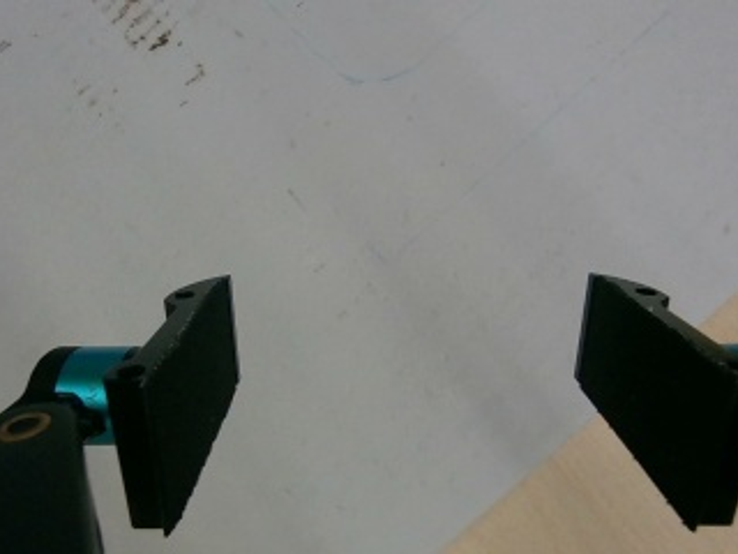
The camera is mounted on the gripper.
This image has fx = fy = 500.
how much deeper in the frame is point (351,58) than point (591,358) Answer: 17.7 centimetres
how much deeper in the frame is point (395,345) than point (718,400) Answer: 18.9 centimetres
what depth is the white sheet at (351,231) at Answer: 26.7 centimetres
